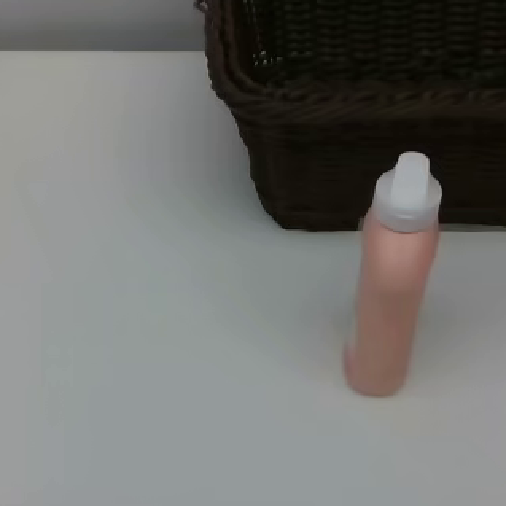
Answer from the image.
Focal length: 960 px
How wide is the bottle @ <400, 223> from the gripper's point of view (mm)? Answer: I'd estimate 27 mm.
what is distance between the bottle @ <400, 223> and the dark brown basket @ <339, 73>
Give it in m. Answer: ~0.265 m
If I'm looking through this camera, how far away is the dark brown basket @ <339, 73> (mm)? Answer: Depth: 623 mm.
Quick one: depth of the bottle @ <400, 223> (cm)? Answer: I'd say 39.2 cm.
